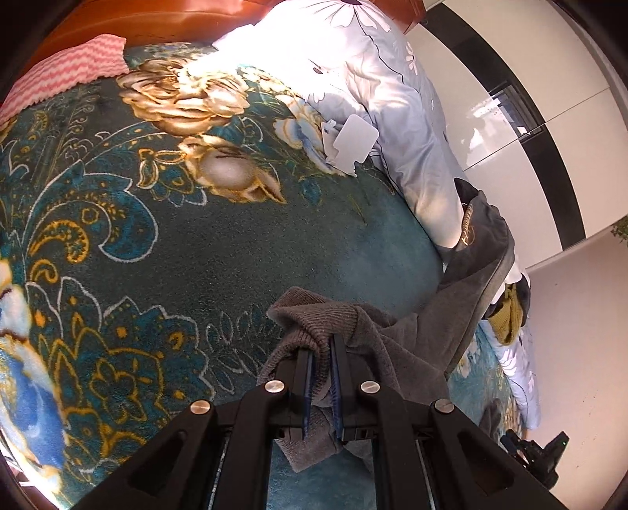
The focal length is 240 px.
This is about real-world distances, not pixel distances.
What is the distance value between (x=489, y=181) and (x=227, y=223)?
73.71 inches

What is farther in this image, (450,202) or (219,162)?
(450,202)

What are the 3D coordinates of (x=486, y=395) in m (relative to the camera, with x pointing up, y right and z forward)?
(-0.304, 0.426, 0.439)

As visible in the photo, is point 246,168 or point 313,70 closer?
point 246,168

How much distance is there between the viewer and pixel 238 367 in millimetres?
161

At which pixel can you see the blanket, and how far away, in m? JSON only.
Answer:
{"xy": [196, 235], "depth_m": 0.181}

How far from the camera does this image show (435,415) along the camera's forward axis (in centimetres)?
6.2

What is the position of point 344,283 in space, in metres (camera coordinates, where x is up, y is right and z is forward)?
(-0.010, 0.029, 0.268)

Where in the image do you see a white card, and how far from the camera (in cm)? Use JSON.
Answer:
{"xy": [353, 141], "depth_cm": 34.0}

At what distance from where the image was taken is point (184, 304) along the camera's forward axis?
154 millimetres

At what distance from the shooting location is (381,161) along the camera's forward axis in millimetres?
425

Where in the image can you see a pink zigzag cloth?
(66, 67)

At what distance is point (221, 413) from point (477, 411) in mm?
568

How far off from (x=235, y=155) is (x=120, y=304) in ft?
0.658

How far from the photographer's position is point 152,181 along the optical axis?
165 mm

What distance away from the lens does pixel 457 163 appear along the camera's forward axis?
1.095m

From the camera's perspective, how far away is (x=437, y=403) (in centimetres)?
6.6

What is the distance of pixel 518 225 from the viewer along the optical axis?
1396mm

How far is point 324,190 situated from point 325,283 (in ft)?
0.461

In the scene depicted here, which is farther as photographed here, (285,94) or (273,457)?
(285,94)
